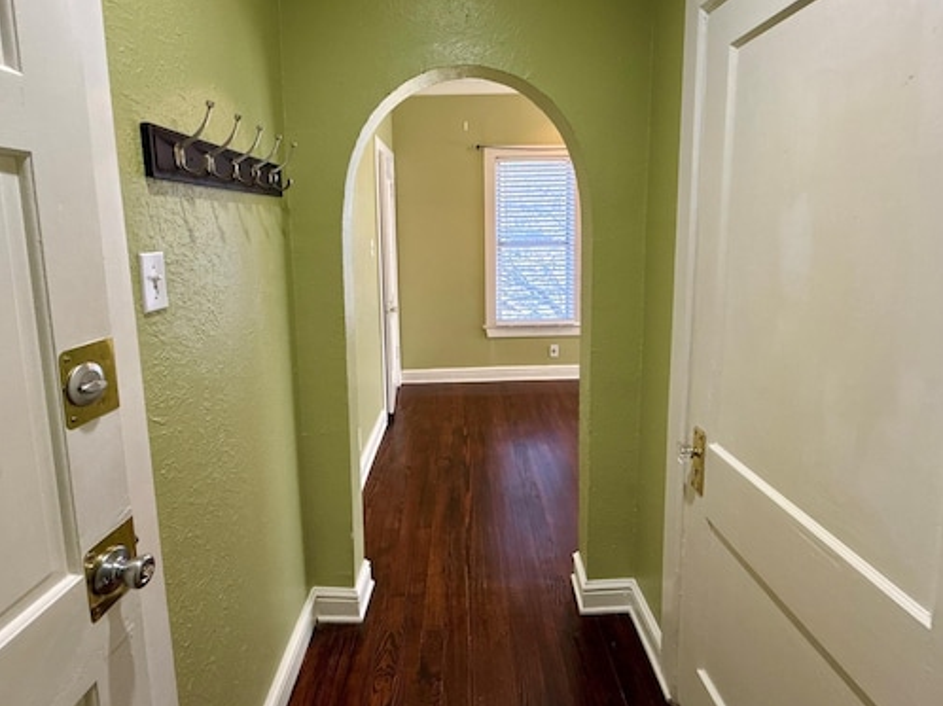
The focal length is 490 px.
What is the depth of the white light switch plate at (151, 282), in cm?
90.5
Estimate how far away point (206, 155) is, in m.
1.09
